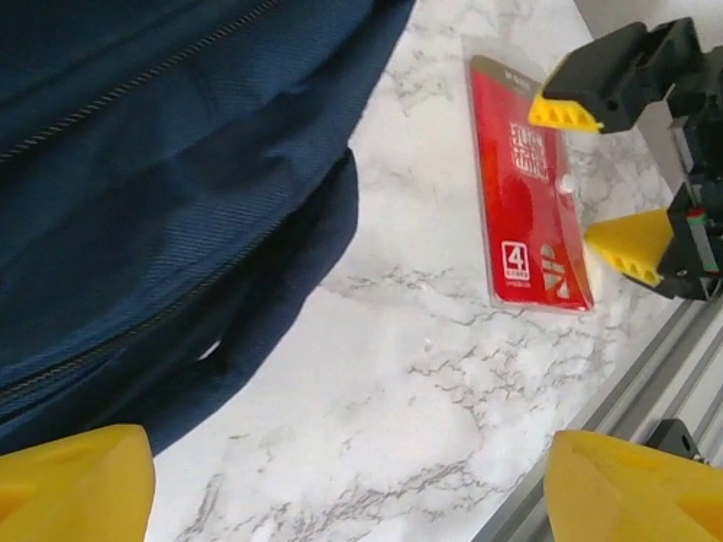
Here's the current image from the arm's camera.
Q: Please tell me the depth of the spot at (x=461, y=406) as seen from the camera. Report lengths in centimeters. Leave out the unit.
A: 28.7
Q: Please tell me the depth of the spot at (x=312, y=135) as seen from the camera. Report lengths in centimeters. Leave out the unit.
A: 15.3
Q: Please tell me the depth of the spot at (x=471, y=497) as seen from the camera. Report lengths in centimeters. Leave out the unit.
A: 27.5
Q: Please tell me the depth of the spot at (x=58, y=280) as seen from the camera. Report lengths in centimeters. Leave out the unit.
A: 10.9
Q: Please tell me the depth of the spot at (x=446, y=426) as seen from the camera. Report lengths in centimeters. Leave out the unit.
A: 27.9
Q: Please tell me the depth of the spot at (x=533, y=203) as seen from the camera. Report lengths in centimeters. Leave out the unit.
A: 35.8
